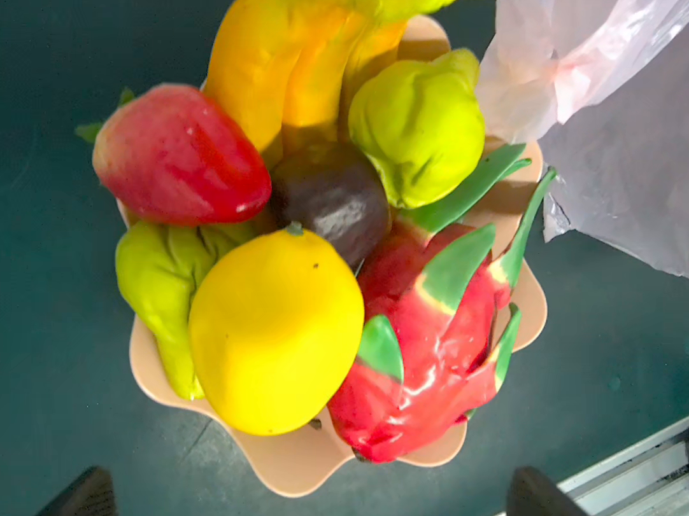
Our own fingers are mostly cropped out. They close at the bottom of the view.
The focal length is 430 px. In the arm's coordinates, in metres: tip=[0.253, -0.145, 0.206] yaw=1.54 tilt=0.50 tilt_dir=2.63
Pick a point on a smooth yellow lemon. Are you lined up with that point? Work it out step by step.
Smooth yellow lemon: at (274, 334)
Where the gripper would land: (269, 399)
Error right in the image: about 0.001 m
Error up in the image: about 0.023 m
Image right, in the arm's axes = (cos(yaw), sin(yaw)) = (cos(1.54), sin(1.54)) = (0.031, 1.000)
Image up, in the arm's axes = (-sin(yaw), cos(yaw)) = (-1.000, 0.031)
Move = error right * image right + error up * image up = 0.001 * (0.031, 1.000) + 0.023 * (-1.000, 0.031) = (-0.023, 0.002) m
Goal = tip + move = (0.253, -0.145) + (-0.023, 0.002) = (0.230, -0.143) m
Distance to move = sqrt((-0.023)^2 + 0.002^2) = 0.023 m
Lined up (within 0.02 m)? 0.023 >= 0.02, so no
